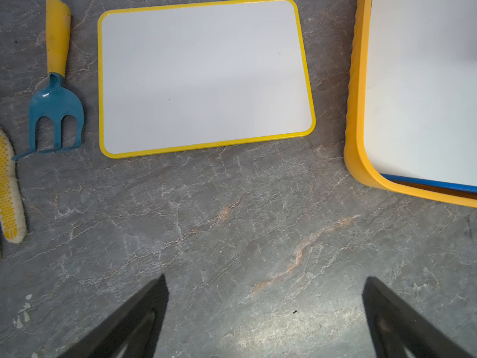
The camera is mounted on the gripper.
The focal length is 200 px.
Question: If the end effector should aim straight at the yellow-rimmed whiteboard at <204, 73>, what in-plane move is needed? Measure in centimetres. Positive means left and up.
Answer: [8.0, 8.1]

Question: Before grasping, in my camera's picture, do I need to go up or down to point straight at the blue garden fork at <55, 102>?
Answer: up

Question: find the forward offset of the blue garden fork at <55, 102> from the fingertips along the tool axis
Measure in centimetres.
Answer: 22.3

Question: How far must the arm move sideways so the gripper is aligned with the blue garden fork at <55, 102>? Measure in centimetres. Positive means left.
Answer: 27.7

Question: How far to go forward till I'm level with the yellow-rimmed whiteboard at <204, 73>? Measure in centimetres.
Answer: 26.2

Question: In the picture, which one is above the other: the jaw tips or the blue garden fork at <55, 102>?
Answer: the blue garden fork at <55, 102>

